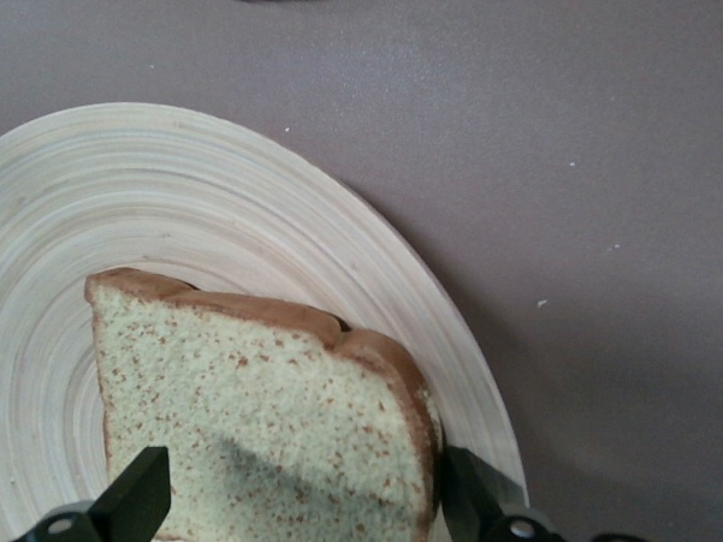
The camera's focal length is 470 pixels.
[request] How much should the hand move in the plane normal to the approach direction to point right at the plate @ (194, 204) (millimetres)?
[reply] Shift 41 millimetres to the left and 89 millimetres up.
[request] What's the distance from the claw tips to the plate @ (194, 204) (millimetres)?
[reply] 99 millimetres away.
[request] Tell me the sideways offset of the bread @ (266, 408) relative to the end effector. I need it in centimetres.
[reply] Roughly 1.5 centimetres to the left.
